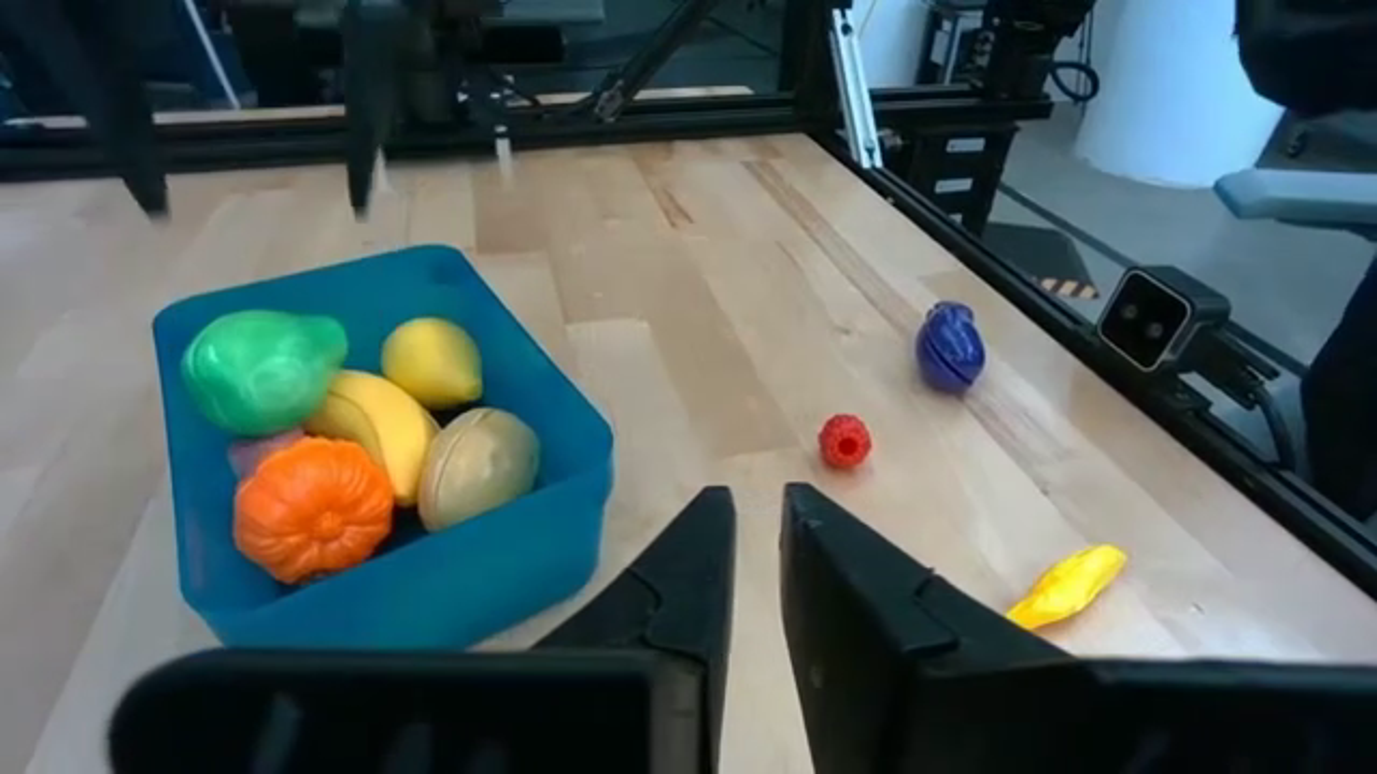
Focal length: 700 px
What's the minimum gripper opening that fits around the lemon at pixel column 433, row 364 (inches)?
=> 1.7 inches
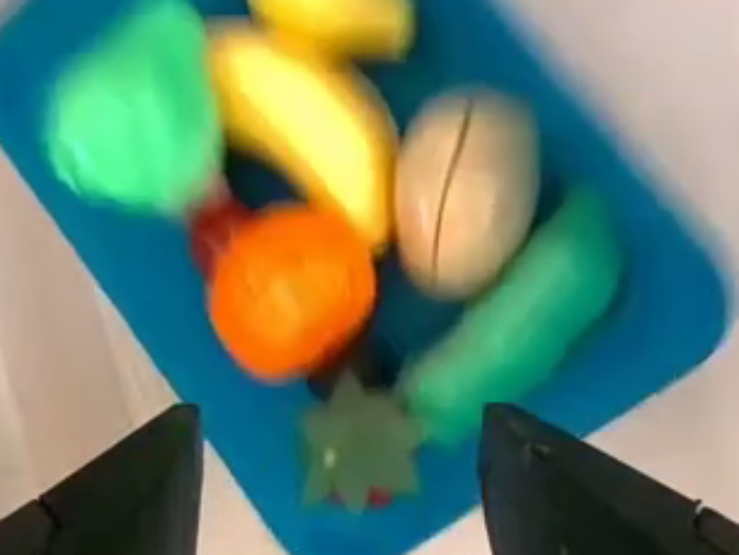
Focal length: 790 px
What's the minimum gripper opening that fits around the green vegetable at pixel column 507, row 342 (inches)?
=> 1.0 inches
